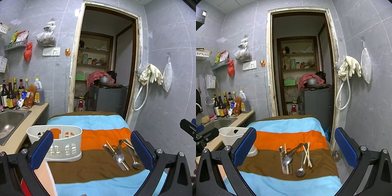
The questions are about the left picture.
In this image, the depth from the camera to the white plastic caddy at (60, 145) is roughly 0.24 m.
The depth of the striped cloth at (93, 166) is 0.26 m.
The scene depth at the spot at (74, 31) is 0.71 m.
